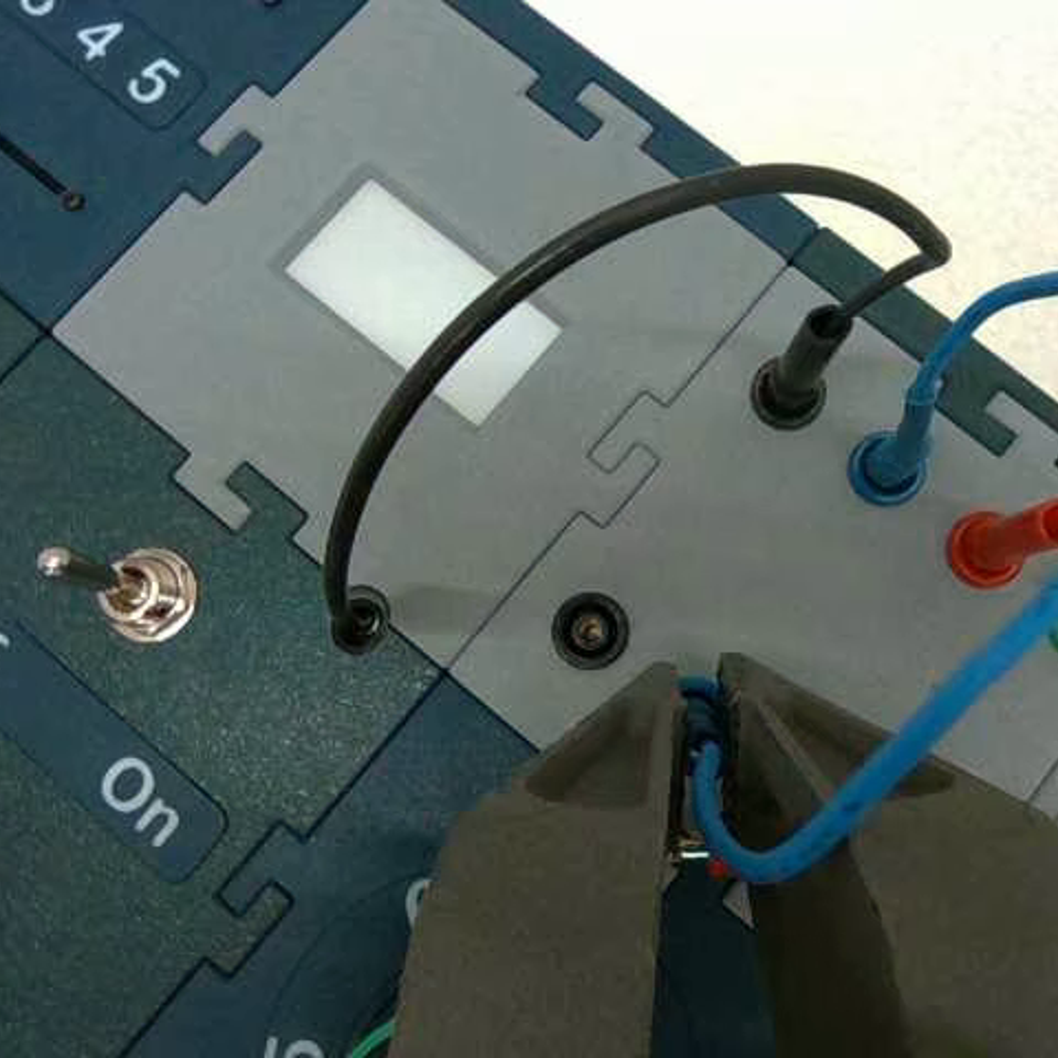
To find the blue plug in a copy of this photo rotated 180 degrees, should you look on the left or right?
left

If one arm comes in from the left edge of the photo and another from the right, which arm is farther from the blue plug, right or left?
left

